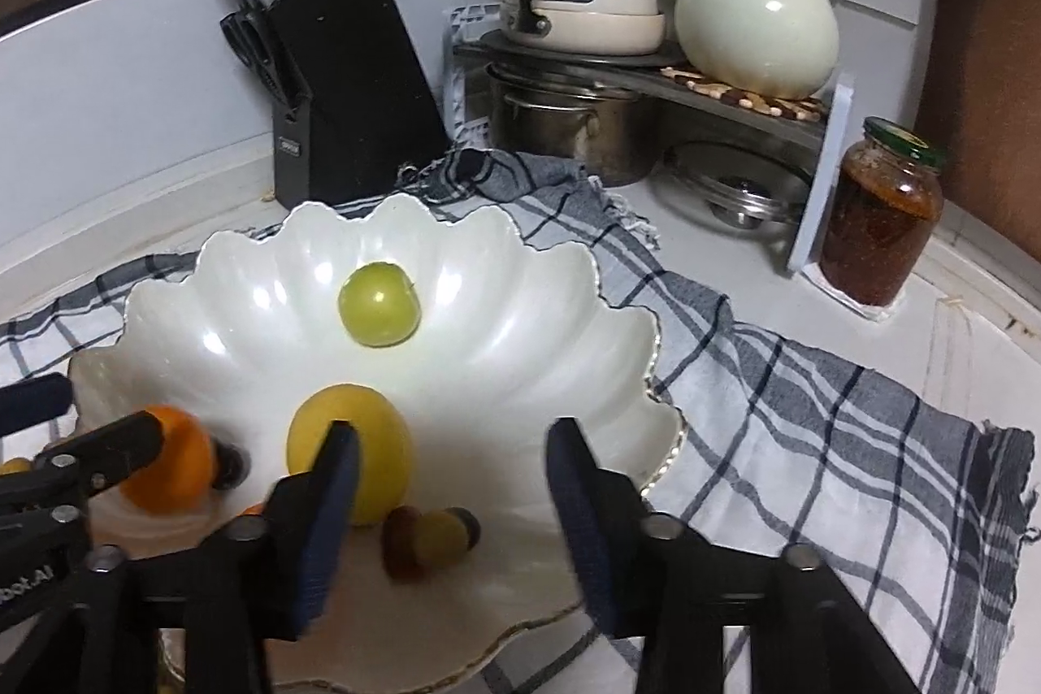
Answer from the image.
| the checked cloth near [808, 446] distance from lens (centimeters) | 22 |
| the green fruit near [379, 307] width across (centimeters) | 5 |
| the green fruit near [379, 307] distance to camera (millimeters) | 276 |
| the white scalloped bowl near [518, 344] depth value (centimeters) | 28 |
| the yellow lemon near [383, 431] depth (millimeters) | 194 |
